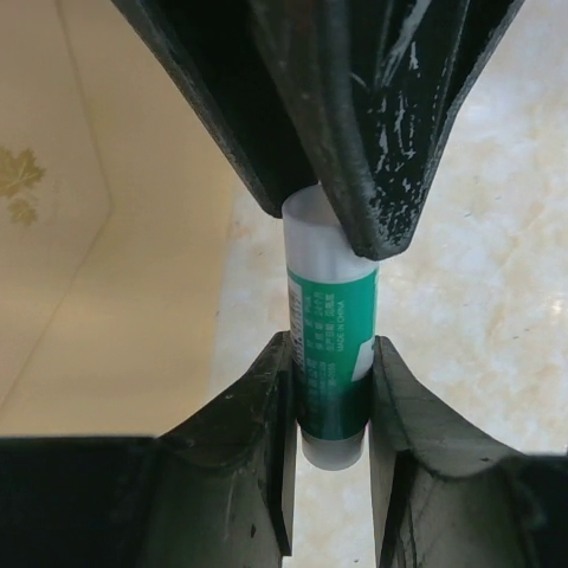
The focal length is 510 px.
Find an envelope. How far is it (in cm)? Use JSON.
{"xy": [99, 186], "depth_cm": 22.2}
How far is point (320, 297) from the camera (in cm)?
10.2
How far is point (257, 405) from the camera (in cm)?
9.2
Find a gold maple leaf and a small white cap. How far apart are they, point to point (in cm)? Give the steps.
Gold maple leaf: pixel (12, 174), depth ≈ 21.4 cm
Small white cap: pixel (333, 454), depth ≈ 12.8 cm
Gap in the image plane ≈ 16.2 cm
Depth gap = 21.4 - 12.8 = 8.6 cm
Straight-line distance = √(gap in the image plane² + depth gap²) = √(16.2² + 8.6²) = 18.3 cm
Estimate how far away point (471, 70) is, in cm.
8.4
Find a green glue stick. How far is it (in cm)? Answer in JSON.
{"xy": [333, 277], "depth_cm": 9.9}
